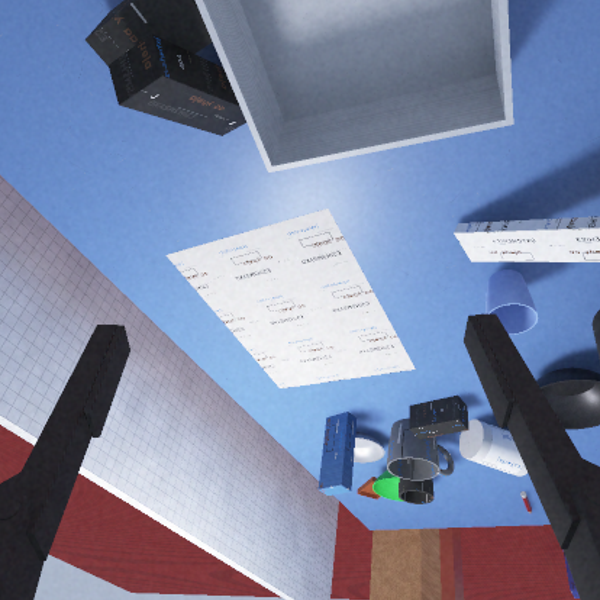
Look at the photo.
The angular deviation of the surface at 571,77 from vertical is 90°.
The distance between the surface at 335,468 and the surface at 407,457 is 10.6 cm.
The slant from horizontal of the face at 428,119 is 90°.
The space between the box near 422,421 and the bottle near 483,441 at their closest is 2.8 cm.
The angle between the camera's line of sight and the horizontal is 40°.
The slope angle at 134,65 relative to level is 47°.
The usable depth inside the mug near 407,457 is 6.5 cm.
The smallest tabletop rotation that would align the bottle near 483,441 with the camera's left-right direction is 22°.
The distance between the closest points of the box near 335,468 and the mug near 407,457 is 5.1 cm.
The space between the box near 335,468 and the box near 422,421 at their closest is 9.3 cm.
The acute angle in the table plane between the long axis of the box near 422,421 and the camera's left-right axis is 36°.
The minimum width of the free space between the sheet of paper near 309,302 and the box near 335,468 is 8.4 cm.
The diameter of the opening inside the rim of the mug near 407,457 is 7.2 cm.
